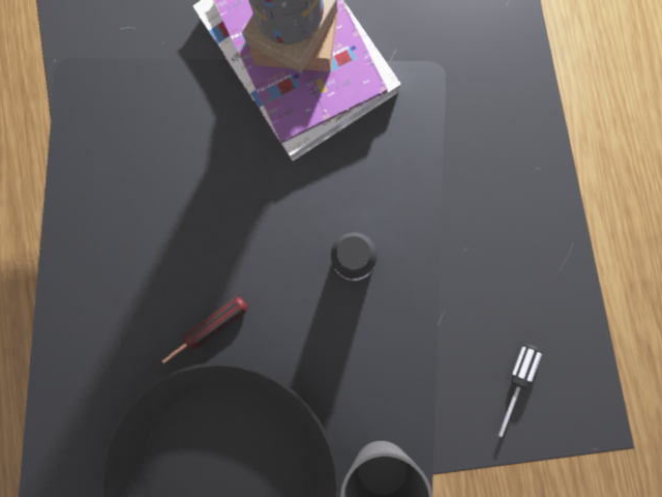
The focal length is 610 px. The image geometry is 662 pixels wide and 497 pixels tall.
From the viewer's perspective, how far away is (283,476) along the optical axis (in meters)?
0.632

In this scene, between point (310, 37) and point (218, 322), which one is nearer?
point (310, 37)

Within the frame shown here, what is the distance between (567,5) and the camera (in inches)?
57.68

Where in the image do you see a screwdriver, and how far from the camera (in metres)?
(212, 325), 0.633 metres

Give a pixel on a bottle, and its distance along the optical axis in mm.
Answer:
[354, 256], 551 mm

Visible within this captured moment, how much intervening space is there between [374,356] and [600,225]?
0.973 metres

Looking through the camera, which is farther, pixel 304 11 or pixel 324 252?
pixel 324 252

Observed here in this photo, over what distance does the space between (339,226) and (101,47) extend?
0.345 m

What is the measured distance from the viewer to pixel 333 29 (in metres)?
0.605

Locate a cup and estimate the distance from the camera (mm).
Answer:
(385, 474), 628 mm

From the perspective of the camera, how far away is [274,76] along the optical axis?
63.5cm

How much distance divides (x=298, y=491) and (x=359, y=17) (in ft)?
1.685

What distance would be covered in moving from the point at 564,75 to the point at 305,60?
1.055 meters

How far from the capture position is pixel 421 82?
26.19 inches

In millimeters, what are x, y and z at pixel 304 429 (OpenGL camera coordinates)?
(-28, -187, -629)

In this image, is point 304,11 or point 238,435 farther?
point 238,435

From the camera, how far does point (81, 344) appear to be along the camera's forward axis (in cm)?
65.7

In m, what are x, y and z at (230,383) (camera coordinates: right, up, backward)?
(-0.107, -0.143, -0.639)

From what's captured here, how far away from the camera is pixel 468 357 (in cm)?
63.8

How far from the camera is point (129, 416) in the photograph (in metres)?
0.608
